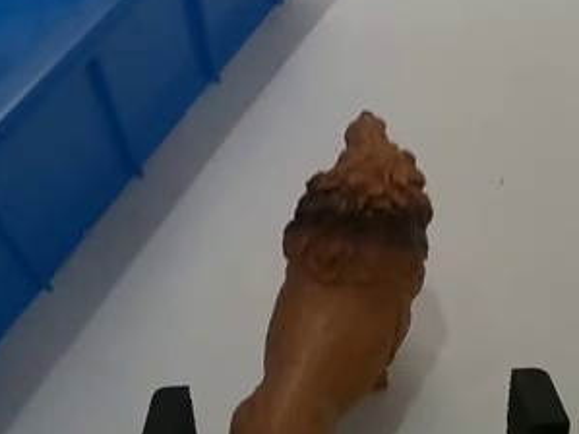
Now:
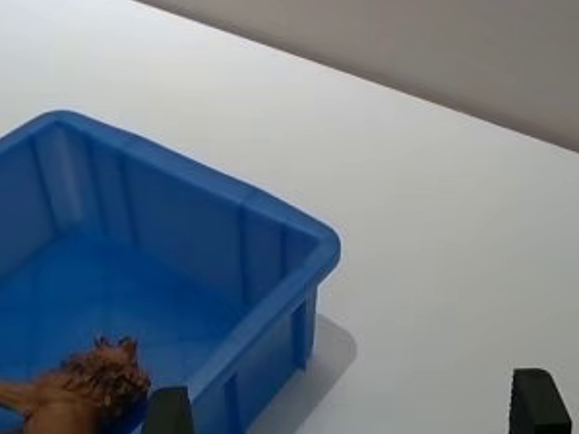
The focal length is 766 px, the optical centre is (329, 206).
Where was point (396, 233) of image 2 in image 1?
out of view
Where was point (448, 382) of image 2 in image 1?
[455, 6]
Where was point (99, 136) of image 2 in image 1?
out of view
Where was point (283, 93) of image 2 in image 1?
out of view
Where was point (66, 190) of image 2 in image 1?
out of view
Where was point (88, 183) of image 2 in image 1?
out of view
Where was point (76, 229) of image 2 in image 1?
out of view
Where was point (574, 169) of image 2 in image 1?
out of view
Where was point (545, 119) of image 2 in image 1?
out of view
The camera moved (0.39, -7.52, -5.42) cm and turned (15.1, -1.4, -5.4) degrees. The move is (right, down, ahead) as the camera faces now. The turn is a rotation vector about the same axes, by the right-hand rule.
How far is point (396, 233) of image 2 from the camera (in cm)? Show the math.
Same point in image 1: out of view, so can't triangulate
Depth ≈ 43.5 cm
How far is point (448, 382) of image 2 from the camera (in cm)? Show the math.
Same point in image 1: (455, 6)
Lens distortion: small
Without the rotation = (455, 6) rotated by (-15.1, 1.4, 5.4) degrees = (479, 225)
Shift in y = 225 - 382 = -157 px
Pixels from centre = 225 - 206 = 19 px
Depth = (focal length × move down - pixels from centre × move ahead) / shift = (766 × (-7.52) - 19 × (-5.42)) / (-157) = (-5760.32 - (-102.98)) / (-157) = -5657.34 / (-157) = 36.0 cm
